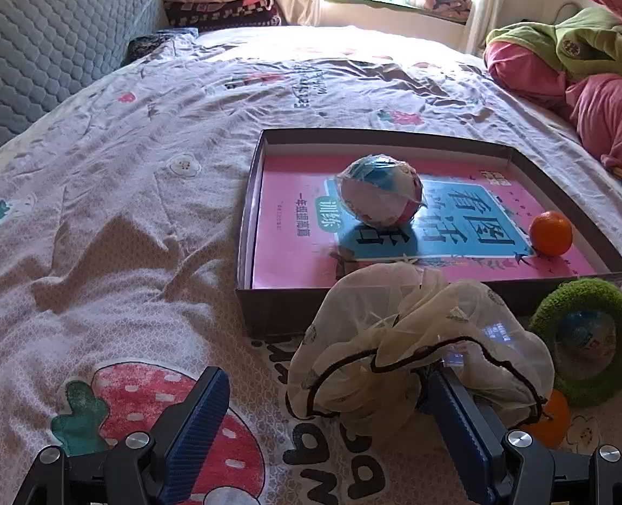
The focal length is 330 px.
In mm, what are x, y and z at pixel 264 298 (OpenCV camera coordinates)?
(-23, 23, 163)

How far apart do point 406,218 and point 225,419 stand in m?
0.174

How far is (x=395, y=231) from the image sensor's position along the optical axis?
0.807 feet

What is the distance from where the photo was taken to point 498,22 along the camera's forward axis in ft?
6.688

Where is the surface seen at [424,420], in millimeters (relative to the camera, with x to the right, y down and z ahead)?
(50, 74, 127)

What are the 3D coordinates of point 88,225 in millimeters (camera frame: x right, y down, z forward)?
(-184, -26, 232)

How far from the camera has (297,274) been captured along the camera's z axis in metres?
0.208

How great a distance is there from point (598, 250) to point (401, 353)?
25.4 centimetres

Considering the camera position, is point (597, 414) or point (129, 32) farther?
point (129, 32)

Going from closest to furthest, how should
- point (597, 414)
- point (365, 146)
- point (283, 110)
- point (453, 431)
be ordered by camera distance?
point (453, 431) < point (597, 414) < point (365, 146) < point (283, 110)

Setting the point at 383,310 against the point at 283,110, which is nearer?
the point at 383,310

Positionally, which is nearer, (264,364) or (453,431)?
(453,431)

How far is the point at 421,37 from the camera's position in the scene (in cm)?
234.4

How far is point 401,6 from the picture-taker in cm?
215.9

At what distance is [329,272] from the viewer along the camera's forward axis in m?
0.210

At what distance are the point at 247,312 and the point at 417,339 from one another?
3.64 inches

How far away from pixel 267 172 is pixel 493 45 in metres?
1.050

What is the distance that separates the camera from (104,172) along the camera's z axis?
0.967 ft

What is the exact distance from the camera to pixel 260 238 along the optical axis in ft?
0.768

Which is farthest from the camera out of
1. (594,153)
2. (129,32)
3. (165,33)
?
(165,33)

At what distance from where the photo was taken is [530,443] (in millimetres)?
60

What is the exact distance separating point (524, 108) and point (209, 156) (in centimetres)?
63.0

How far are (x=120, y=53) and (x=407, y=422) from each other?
1.309 meters
